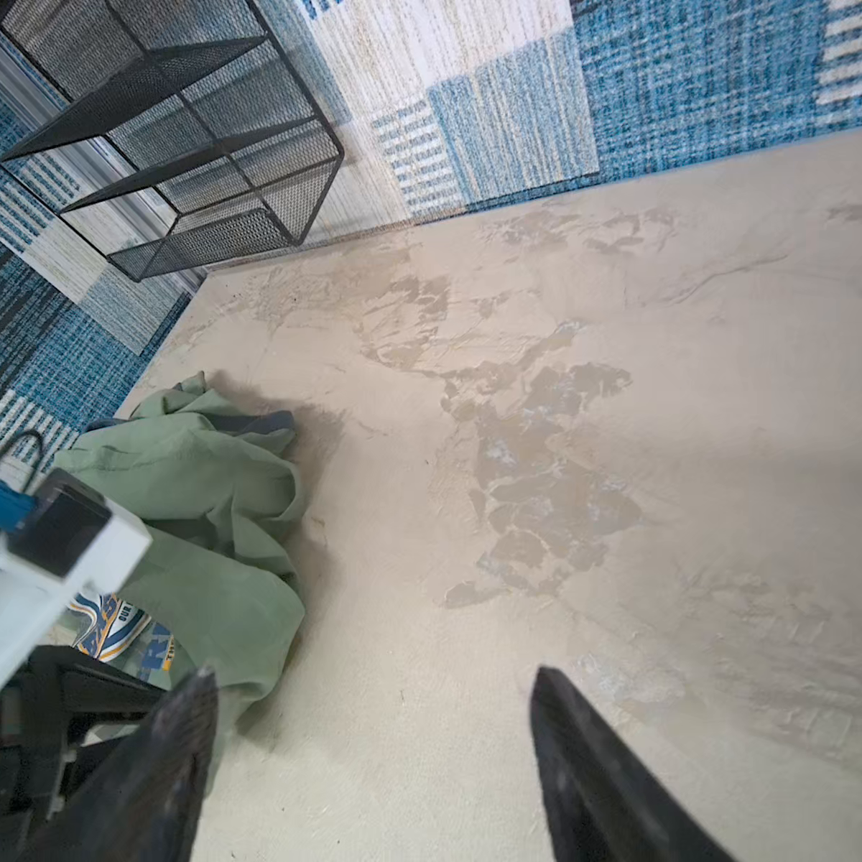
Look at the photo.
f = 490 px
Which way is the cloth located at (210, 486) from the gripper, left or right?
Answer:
left
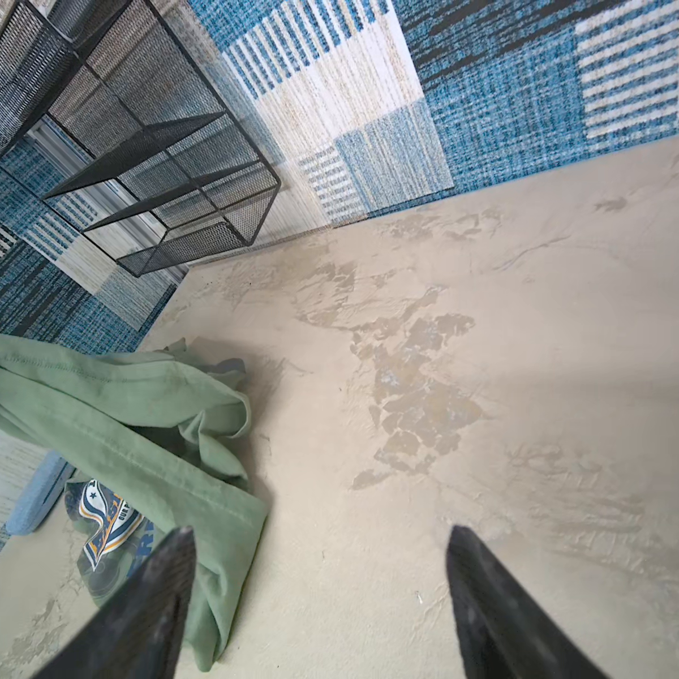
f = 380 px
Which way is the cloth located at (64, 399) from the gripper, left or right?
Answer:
left
